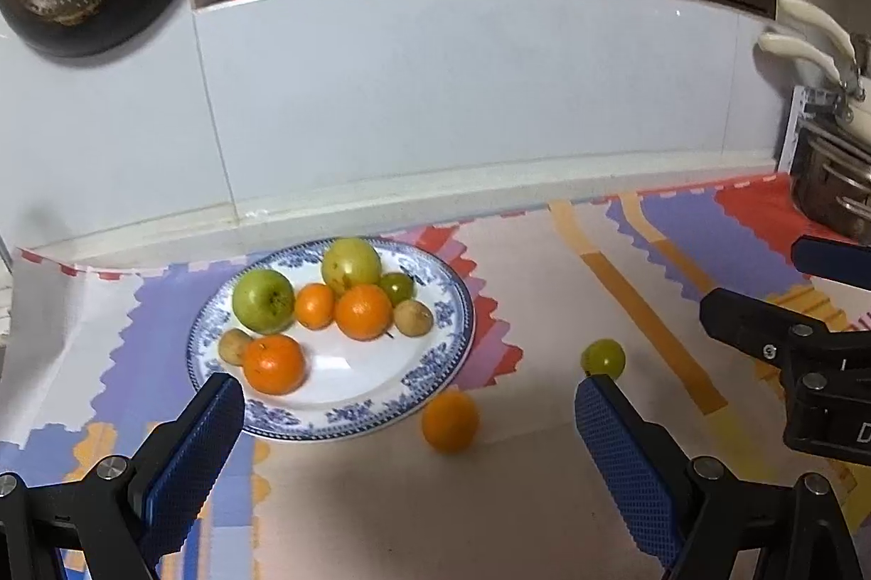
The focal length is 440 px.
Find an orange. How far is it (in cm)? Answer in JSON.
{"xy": [274, 359], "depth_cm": 26.1}
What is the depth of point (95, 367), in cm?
29.7
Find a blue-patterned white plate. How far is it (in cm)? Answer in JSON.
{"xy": [357, 388], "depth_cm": 27.4}
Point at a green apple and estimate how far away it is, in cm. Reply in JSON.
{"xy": [262, 295], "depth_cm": 30.5}
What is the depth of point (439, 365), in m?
0.28
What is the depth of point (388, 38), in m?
0.34
